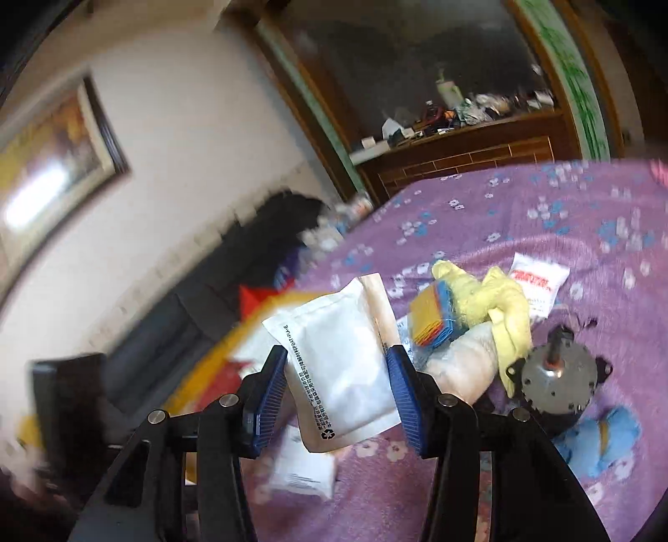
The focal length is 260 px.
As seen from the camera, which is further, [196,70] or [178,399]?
[196,70]

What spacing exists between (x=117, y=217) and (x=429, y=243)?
143.6 centimetres

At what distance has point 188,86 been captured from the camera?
1156mm

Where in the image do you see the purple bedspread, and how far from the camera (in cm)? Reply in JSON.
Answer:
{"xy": [522, 217], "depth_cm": 35.3}

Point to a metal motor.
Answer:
(555, 384)

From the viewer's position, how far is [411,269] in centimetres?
37.0

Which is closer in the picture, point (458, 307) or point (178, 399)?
point (458, 307)

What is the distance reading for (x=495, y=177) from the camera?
0.520 m

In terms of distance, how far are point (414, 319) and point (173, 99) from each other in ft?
5.821

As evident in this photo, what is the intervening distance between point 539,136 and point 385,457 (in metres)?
1.186

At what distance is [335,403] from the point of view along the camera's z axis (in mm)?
108

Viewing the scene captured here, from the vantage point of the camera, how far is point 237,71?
134.7 centimetres

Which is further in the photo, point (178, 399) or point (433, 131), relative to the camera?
point (433, 131)

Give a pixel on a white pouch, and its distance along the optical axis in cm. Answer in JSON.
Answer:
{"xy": [334, 371], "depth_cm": 11.1}

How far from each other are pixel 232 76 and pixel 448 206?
5.739ft

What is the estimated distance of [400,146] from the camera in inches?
45.09

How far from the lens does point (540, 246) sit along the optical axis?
0.850 feet

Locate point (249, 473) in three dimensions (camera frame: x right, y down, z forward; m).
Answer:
(-0.083, 0.195, 0.190)

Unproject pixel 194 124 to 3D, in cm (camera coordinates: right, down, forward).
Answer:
(-84.8, -90.8, 123.9)

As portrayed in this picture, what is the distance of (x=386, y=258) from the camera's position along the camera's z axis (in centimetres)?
44.2
